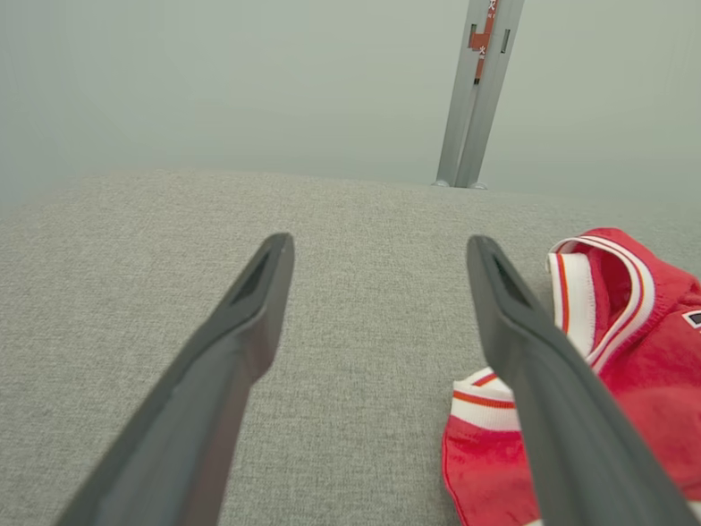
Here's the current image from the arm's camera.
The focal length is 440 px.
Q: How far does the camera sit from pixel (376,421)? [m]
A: Pixel (376,421) lies at roughly 0.220 m from the camera.
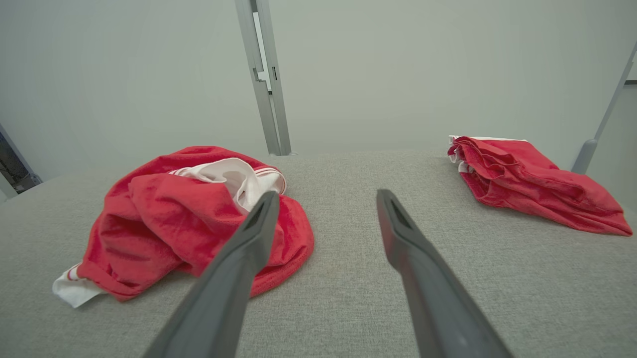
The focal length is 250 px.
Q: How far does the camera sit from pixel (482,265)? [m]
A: Pixel (482,265) lies at roughly 0.226 m from the camera.
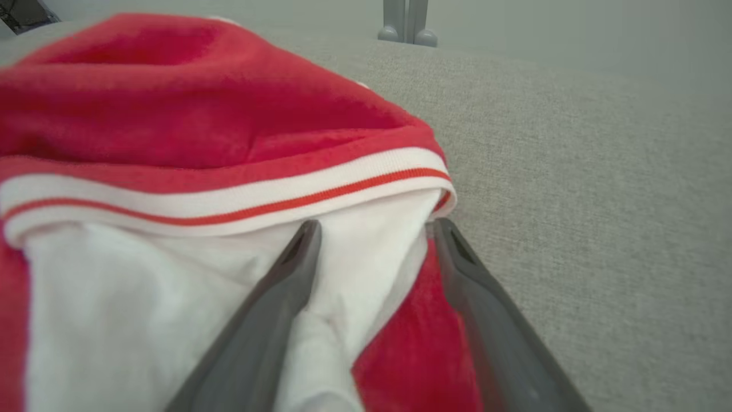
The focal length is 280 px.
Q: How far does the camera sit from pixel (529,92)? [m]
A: Pixel (529,92) lies at roughly 0.194 m from the camera.
